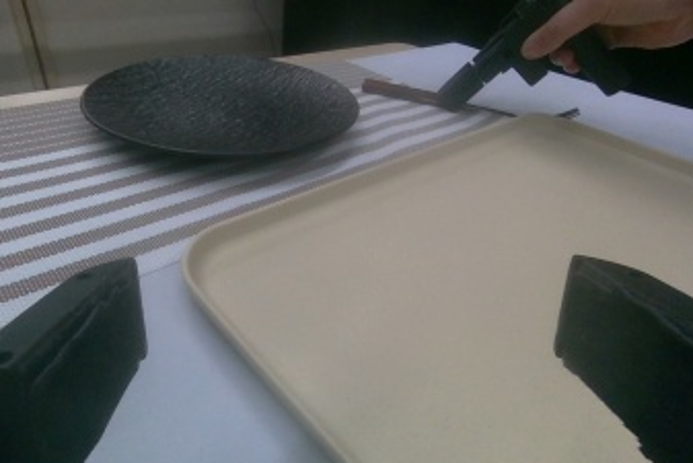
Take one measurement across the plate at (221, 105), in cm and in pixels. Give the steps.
Real size: about 20.2 cm
Edge pixels: (83, 105), (356, 105)
Size in the image = 356 - 83 = 273 px
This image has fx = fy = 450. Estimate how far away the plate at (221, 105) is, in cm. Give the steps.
Distance from the camera = focal length * real size / size in the image = 450 * 20.2 / 273 = 33.3 cm
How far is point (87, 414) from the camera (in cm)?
7.1
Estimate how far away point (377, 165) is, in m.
0.325
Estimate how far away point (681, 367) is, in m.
0.065
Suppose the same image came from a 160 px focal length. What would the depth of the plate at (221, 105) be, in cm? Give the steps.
Distance from the camera = focal length * real size / size in the image = 160 * 20.2 / 273 = 11.8 cm
